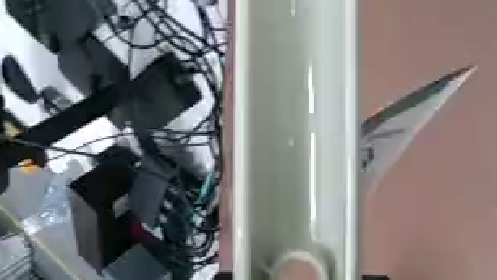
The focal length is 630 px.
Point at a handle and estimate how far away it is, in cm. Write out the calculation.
Location: (297, 125)
Endpoints: (233, 199), (356, 199)
Span in the image = 356 - 233 = 123 px
Physical span: about 2.8 cm
Distance from the camera = focal length * physical span / span in the image = 630 * 2.8 / 123 = 14.3 cm
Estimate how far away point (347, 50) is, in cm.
15.2
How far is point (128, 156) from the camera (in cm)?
109.9
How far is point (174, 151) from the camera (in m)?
1.01
